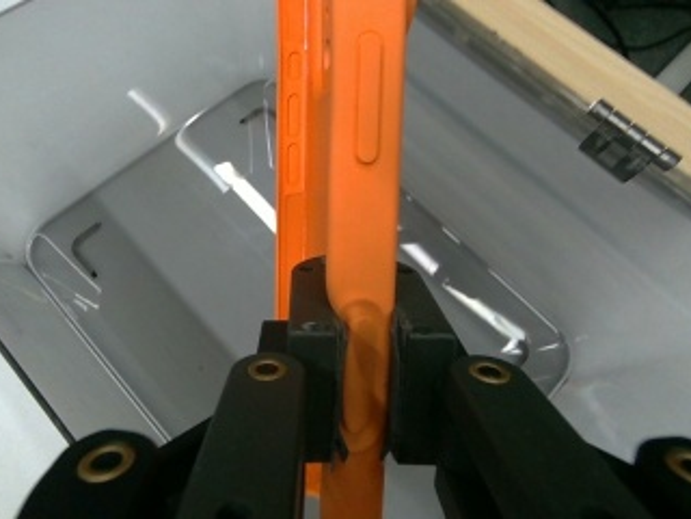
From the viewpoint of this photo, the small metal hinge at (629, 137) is 15.4 centimeters away.
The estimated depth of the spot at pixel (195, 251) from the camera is 22.3 centimeters.
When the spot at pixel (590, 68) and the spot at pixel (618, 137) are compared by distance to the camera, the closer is the spot at pixel (618, 137).
